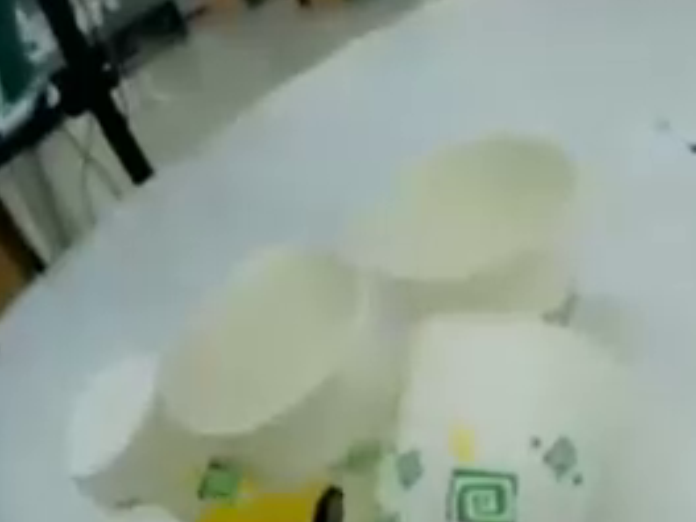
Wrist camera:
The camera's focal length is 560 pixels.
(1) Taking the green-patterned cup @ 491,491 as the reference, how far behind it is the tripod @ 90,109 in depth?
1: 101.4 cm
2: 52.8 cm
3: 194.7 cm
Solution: 2: 52.8 cm
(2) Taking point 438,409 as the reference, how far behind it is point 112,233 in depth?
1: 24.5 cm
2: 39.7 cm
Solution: 2: 39.7 cm
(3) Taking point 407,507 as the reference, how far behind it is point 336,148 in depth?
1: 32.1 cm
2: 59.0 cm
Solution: 1: 32.1 cm
